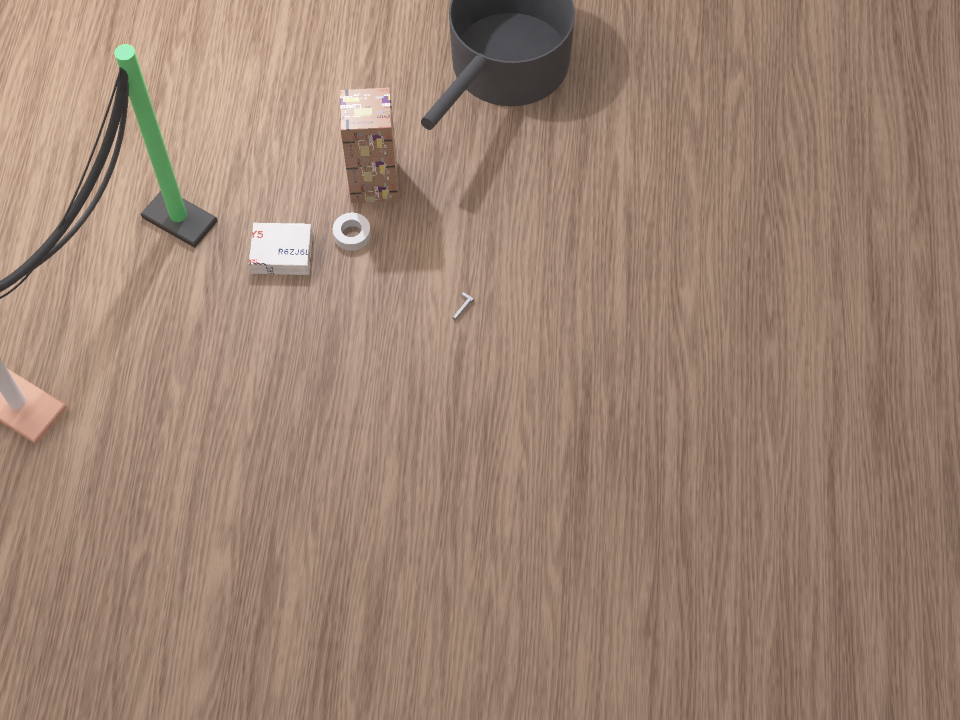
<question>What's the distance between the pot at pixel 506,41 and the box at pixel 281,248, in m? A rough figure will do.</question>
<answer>~0.5 metres</answer>
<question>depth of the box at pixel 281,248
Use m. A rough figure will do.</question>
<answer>~2.3 metres</answer>
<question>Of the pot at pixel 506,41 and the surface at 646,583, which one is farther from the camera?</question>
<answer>The pot at pixel 506,41</answer>
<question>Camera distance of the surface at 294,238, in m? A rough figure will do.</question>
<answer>~2.3 metres</answer>
